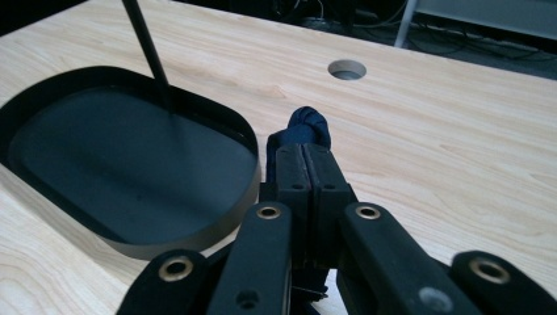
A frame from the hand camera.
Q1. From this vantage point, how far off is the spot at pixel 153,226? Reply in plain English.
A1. That's 230 millimetres.

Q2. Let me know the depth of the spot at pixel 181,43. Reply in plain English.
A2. Roughly 435 millimetres from the viewpoint.

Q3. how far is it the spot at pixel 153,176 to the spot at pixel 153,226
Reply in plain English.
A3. Roughly 53 millimetres in a straight line.

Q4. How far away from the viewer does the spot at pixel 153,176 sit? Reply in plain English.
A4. Estimated at 264 millimetres.

